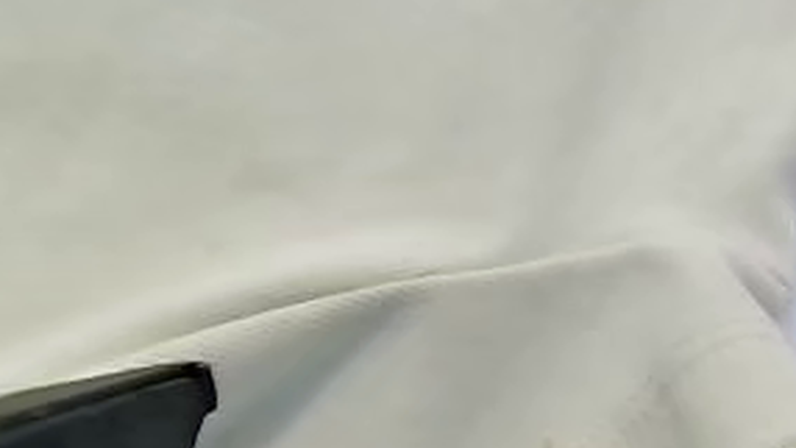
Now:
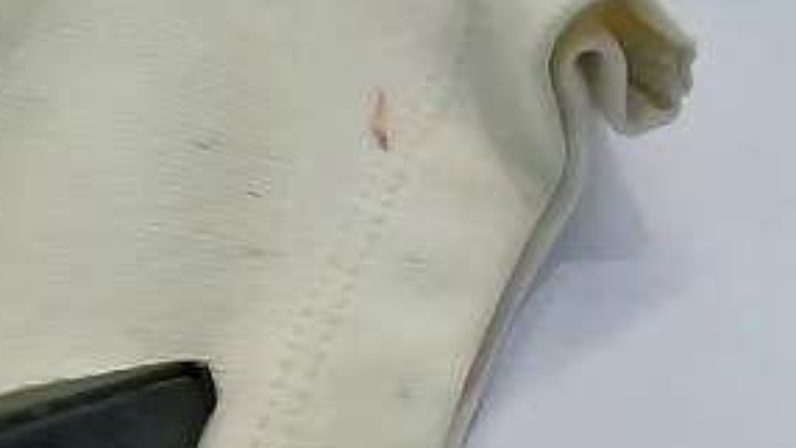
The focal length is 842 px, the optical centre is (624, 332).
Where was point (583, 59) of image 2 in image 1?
moved
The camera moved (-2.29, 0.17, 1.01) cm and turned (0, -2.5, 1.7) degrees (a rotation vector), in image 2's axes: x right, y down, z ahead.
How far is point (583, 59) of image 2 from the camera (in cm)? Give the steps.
Same point in image 1: it moved, so can't triangulate
Depth by eye ≈ 10.8 cm
